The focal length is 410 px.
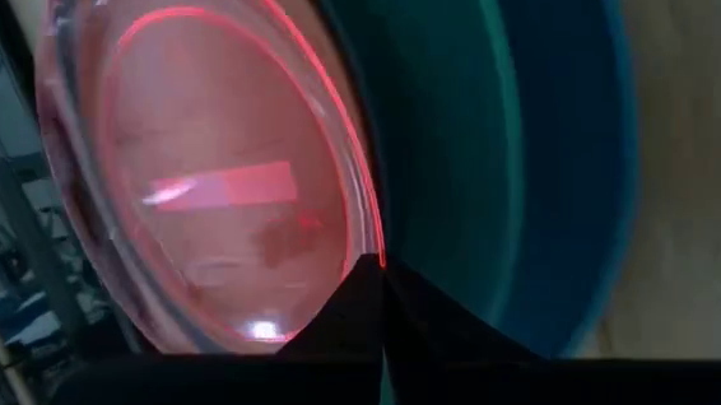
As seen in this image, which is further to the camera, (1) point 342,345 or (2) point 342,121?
(2) point 342,121

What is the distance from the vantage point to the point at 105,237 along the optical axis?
0.206 metres

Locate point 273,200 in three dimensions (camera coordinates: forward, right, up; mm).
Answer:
(159, -34, 1)

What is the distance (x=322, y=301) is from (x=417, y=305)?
9.0 centimetres

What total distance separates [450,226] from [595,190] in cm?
4.5

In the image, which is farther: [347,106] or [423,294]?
[347,106]

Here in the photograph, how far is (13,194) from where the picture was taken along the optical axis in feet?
7.147

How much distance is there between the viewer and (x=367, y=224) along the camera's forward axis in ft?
0.481

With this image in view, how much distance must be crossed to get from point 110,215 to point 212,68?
3.99 inches

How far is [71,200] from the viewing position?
0.206 m

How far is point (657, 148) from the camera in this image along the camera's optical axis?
10.8cm

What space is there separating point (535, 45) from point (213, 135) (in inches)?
4.62

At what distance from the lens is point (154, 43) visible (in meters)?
0.158

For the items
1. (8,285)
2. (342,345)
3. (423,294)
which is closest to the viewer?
(342,345)

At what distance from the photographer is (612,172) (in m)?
0.114

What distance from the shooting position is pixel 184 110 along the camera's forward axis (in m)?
0.163

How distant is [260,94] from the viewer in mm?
149

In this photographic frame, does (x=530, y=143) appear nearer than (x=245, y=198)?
Yes

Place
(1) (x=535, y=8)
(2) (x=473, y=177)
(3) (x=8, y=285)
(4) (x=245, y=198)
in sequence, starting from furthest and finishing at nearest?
(3) (x=8, y=285) → (4) (x=245, y=198) → (2) (x=473, y=177) → (1) (x=535, y=8)

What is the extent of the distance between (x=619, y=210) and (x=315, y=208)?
0.096 meters

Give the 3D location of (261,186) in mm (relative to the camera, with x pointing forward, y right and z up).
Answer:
(160, -39, 6)

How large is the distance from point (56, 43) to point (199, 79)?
0.264ft

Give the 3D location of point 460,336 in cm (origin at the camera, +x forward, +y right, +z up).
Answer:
(6.4, 1.6, -2.1)
